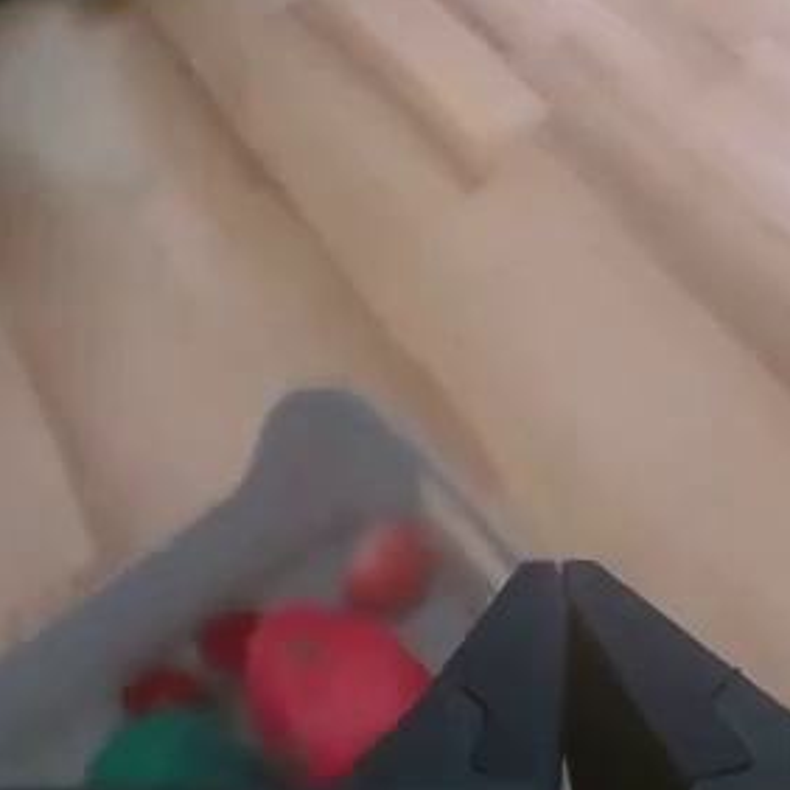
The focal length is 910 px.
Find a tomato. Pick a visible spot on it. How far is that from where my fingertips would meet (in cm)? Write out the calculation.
Where the fingertips would meet: pixel (569, 587), depth ≈ 10.9 cm
Tomato: pixel (334, 679), depth ≈ 25.5 cm
Ahead = object depth - fingertip depth = 25.5 - 10.9 = 14.6 cm
Right of the fingertips ≈ -5.2 cm
Down from the fingertips ≈ 5.1 cm
Total distance = sqrt(ahead^2 + right^2 + down^2) = sqrt(14.6^2 + (-5.2)^2 + 5.1^2) = 16.3 cm
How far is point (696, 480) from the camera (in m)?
0.330
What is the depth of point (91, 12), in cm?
53.7
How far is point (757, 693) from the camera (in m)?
0.070
